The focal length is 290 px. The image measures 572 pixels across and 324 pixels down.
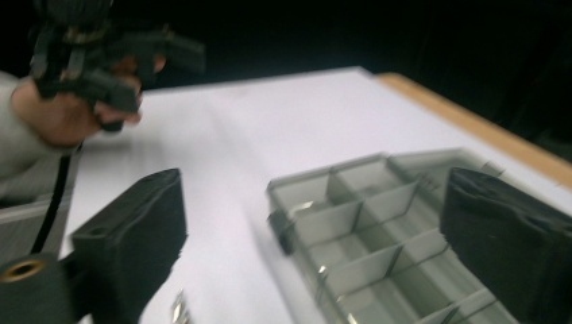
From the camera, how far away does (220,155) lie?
35.2 centimetres

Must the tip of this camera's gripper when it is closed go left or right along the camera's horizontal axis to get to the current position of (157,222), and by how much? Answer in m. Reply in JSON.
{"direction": "left", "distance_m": 0.040}

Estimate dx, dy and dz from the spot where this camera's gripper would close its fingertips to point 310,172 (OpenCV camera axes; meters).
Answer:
(0.015, 0.003, 0.160)

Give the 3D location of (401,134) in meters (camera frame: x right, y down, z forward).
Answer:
(0.164, -0.039, 0.415)

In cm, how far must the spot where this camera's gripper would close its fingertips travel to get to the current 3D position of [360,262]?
11.4

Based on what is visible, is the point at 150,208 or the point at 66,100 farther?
the point at 66,100

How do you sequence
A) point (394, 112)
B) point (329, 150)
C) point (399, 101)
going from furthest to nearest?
point (399, 101) > point (394, 112) > point (329, 150)

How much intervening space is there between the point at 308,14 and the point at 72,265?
0.950m

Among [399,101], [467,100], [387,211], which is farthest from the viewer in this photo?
[467,100]

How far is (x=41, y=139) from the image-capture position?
0.984 ft

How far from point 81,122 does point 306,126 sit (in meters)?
0.270

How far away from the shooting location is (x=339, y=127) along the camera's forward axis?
423mm

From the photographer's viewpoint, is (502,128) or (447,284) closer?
(447,284)

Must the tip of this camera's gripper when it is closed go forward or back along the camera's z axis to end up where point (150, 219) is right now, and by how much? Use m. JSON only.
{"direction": "back", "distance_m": 0.044}

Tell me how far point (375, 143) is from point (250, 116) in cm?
18.2

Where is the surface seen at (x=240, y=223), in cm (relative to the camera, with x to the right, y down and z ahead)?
(-4.1, 5.7, 27.2)

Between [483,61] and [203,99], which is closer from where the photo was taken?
[203,99]

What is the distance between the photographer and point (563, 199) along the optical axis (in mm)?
320

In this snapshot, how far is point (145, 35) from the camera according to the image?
0.286 meters

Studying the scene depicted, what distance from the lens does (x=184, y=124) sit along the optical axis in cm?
40.4

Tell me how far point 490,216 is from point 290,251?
0.187m

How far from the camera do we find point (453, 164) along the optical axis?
34.5 cm

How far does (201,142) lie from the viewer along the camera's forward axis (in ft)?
1.220

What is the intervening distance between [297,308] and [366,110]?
34.4cm

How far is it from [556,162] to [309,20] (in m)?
0.721

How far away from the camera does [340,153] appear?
371 millimetres

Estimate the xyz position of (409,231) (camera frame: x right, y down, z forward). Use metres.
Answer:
(0.115, 0.065, 0.271)
